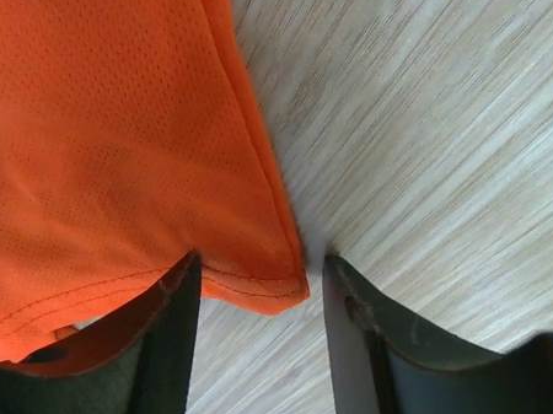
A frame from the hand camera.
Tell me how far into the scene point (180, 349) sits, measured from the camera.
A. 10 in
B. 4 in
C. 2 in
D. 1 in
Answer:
B
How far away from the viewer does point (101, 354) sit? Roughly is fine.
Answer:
3 in
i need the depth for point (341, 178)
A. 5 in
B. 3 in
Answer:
A
